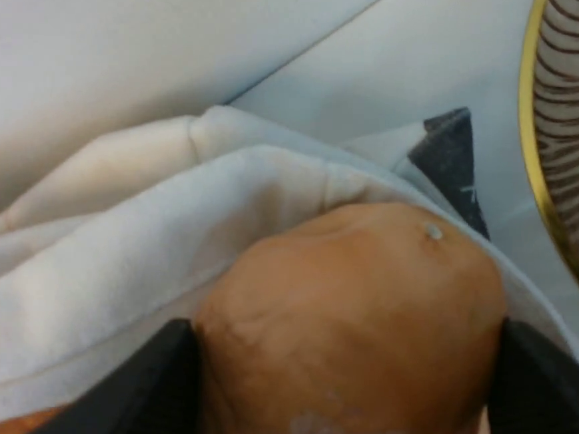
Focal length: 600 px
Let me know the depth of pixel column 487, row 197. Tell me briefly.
Maybe 17.8 centimeters.
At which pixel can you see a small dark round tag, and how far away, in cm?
I can't tell, because I don't see any small dark round tag.
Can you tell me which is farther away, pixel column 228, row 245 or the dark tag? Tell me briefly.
the dark tag
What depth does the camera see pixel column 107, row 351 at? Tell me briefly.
About 12.3 centimeters from the camera.
